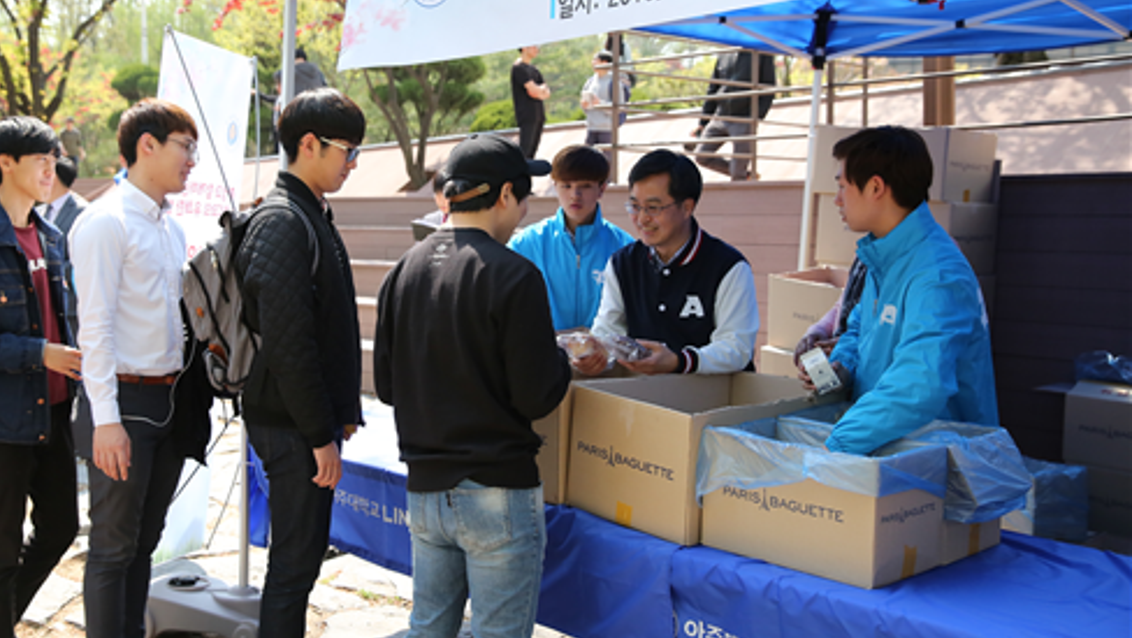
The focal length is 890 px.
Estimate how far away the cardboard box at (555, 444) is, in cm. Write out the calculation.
Edges: (569, 386), (561, 504)
Actual size ≈ 31.3 cm
Size in pixels = √((569 − 561)² + (504 − 386)²) = 118 px
Depth = focal length × actual size / size in pixels = 890 × 31.3 / 118 = 236.1 cm
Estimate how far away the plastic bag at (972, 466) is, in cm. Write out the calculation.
Edges: (943, 420), (999, 517)
Actual size ≈ 24.6 cm
Size in pixels = √((999 − 943)² + (517 − 420)²) = 112 px
Depth = focal length × actual size / size in pixels = 890 × 24.6 / 112 = 195.5 cm
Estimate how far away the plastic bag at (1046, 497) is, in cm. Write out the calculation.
Edges: (1001, 519), (1087, 534)
Actual size ≈ 25.9 cm
Size in pixels = √((1087 − 1001)² + (534 − 519)²) = 87 px
Depth = focal length × actual size / size in pixels = 890 × 25.9 / 87 = 265.0 cm
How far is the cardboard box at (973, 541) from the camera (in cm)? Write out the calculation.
Edges: (939, 541), (999, 541)
Actual size ≈ 13.7 cm
Size in pixels = 999 − 939 = 60 px
Depth = focal length × actual size / size in pixels = 890 × 13.7 / 60 = 203.2 cm
